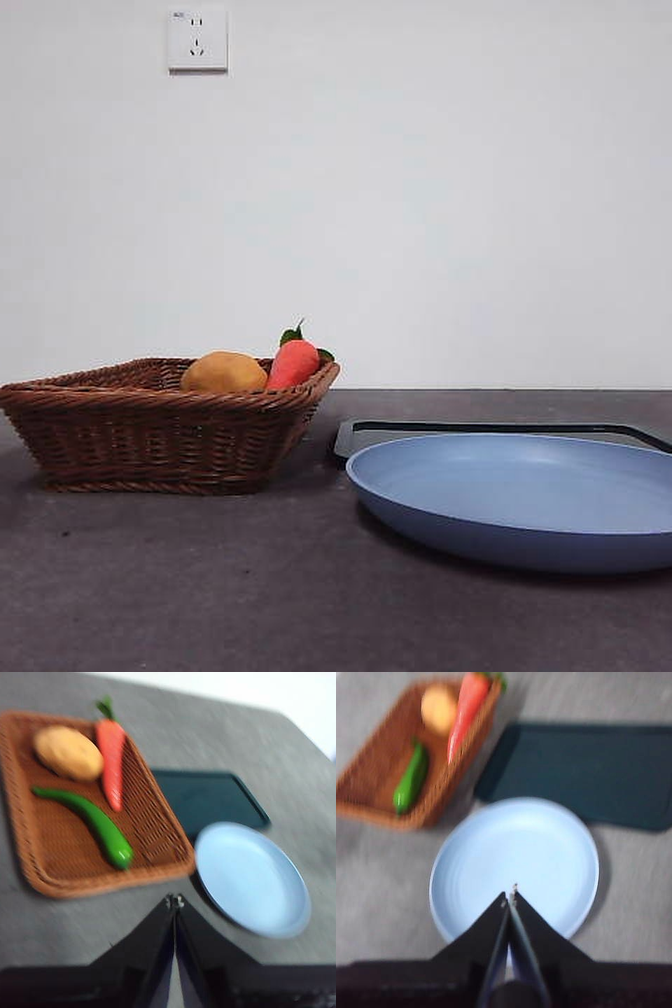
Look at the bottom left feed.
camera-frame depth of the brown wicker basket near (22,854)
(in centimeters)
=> The brown wicker basket near (22,854) sits about 30.2 centimeters away.
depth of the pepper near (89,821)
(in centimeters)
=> The pepper near (89,821) sits about 40.3 centimeters away.
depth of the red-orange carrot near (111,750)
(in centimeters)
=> The red-orange carrot near (111,750) sits about 46.1 centimeters away.
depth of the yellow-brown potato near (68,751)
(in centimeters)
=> The yellow-brown potato near (68,751) sits about 42.3 centimeters away.
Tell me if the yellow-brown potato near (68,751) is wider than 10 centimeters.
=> No.
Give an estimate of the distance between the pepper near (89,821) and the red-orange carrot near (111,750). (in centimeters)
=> Approximately 12.3 centimeters.
